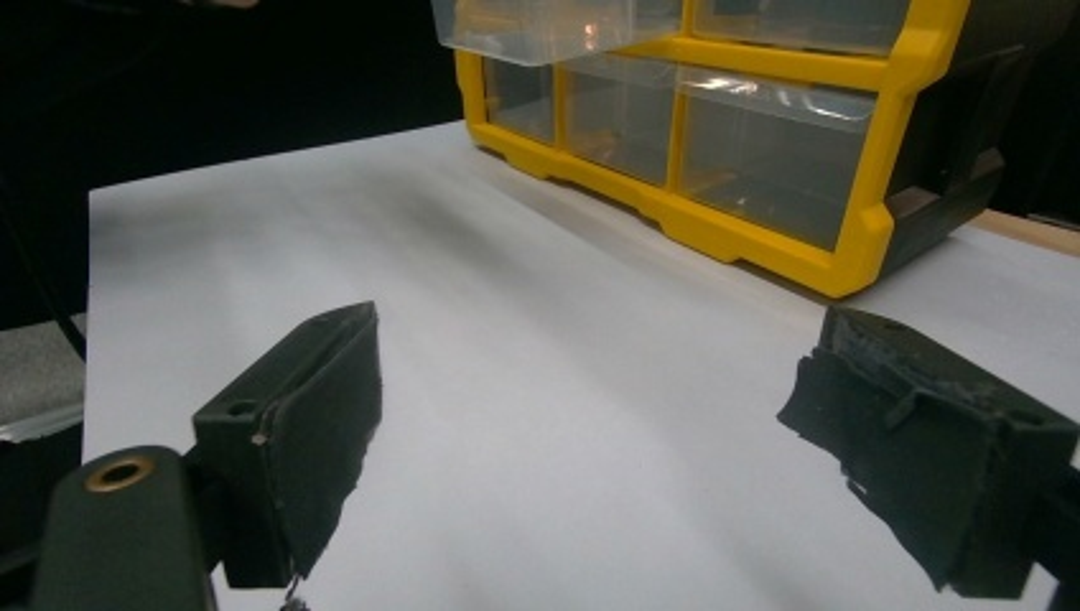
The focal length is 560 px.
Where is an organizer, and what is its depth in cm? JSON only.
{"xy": [785, 128], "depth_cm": 28.7}
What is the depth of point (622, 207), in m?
0.41
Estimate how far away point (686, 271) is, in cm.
33.0
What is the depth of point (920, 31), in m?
0.22
